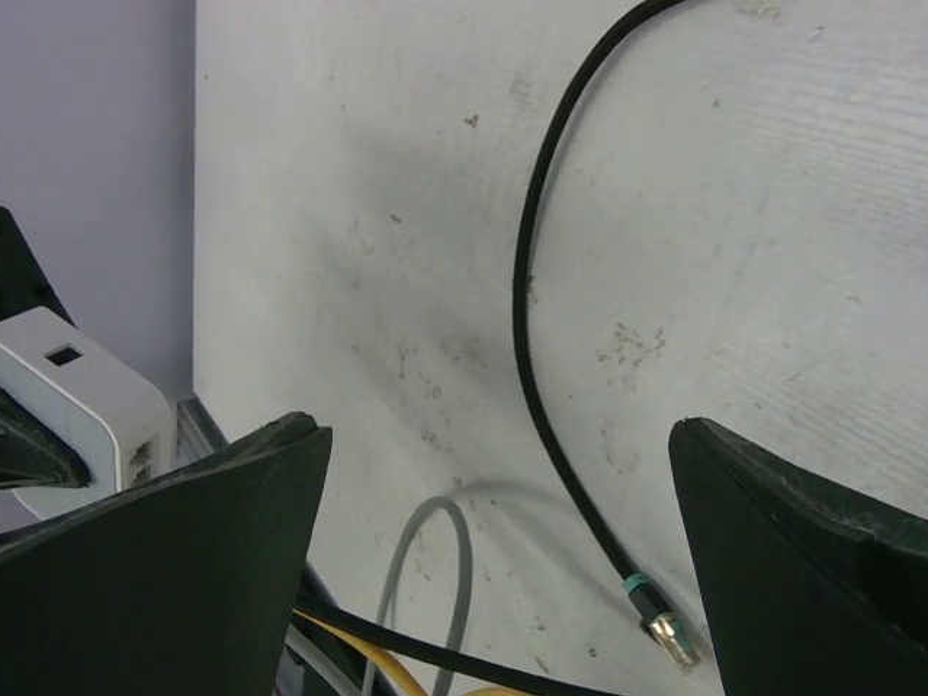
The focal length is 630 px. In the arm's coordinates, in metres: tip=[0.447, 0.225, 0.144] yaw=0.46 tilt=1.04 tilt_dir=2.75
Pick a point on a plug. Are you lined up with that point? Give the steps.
Plug: at (71, 384)
Going straight down, the gripper lands at: (759, 359)
Gap right in the image ≈ -0.150 m
Gap up in the image ≈ -0.005 m
Image right, in the arm's axes = (cos(yaw), sin(yaw)) = (cos(0.46), sin(0.46)) = (0.896, 0.444)
Image up, in the arm's axes = (-sin(yaw), cos(yaw)) = (-0.444, 0.896)
Move = gap right * image right + gap up * image up = -0.150 * (0.896, 0.444) + (-0.005) * (-0.444, 0.896) = (-0.132, -0.071) m
Target = tip + move = (0.447, 0.225) + (-0.132, -0.071) = (0.315, 0.154) m
Distance to move = sqrt((-0.132)^2 + (-0.071)^2) = 0.150 m
Lined up (within 0.02 m)? 0.150 >= 0.02, so no
